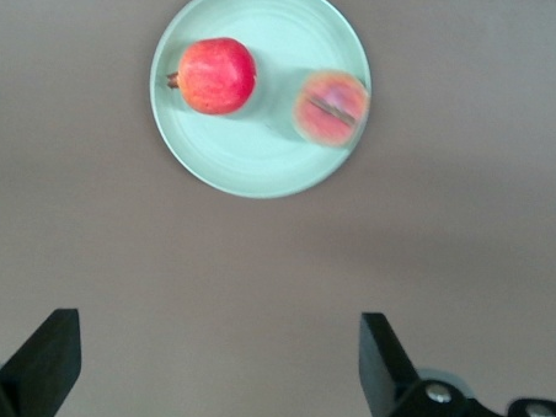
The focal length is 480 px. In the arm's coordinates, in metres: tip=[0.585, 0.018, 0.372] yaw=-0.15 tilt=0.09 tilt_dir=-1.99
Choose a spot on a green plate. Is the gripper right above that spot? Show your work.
Green plate: pixel (266, 148)
Where the gripper would land: (250, 136)
Gap right in the image ≈ 0.018 m
Gap up in the image ≈ -0.013 m
Image right, in the arm's axes = (cos(yaw), sin(yaw)) = (cos(-0.15), sin(-0.15)) = (0.989, -0.149)
Image up, in the arm's axes = (-sin(yaw), cos(yaw)) = (0.149, 0.989)
Move = gap right · image right + gap up · image up = 0.018 · (0.989, -0.149) + (-0.013) · (0.149, 0.989) = (0.016, -0.016) m
Target = tip + move = (0.585, 0.018) + (0.016, -0.016) = (0.601, 0.002) m
Length of the move = √(0.016² + (-0.016)²) = 0.023 m
Lined up (within 0.02 m)? 0.023 ≥ 0.02, so no
